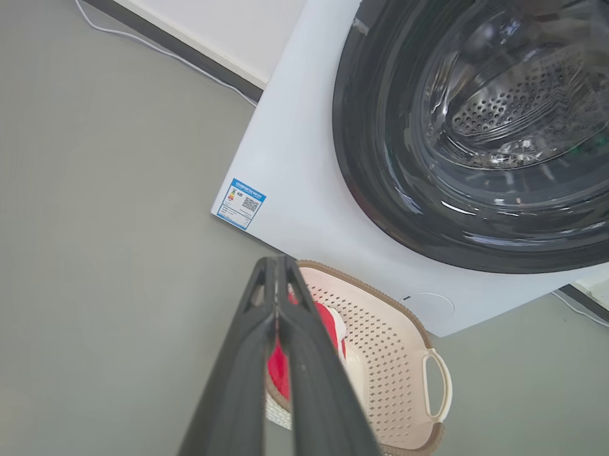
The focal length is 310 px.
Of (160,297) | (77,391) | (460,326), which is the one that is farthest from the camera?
(460,326)

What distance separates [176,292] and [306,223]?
25.9cm

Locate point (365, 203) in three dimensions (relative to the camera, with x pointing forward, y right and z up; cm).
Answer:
(48.6, 9.2, 3.8)

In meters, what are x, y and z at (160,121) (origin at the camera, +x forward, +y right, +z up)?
(0.739, -0.358, 0.265)

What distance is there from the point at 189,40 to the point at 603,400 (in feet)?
5.477

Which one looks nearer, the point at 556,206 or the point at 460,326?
the point at 556,206

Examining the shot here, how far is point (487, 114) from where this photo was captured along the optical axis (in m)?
0.420

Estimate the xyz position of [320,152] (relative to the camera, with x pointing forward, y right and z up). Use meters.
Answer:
(0.473, 0.023, 0.115)

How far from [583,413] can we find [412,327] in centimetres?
72.4

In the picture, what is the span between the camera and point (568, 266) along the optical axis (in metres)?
0.469

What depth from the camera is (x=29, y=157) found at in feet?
1.708

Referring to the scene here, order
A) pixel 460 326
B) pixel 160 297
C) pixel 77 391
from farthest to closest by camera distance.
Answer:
pixel 460 326 > pixel 160 297 > pixel 77 391

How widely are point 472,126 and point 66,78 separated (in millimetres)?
856

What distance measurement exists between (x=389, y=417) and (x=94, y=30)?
3.904 ft

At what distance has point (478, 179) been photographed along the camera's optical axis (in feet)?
1.539

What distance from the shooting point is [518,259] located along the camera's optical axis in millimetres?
487

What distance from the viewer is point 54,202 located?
49.8 cm

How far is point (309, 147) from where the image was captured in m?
0.474

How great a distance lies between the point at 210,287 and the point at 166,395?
0.182 m

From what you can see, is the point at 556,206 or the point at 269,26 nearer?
the point at 556,206

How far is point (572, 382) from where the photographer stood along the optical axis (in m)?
0.912

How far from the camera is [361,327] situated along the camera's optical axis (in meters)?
0.584

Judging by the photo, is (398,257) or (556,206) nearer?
(556,206)
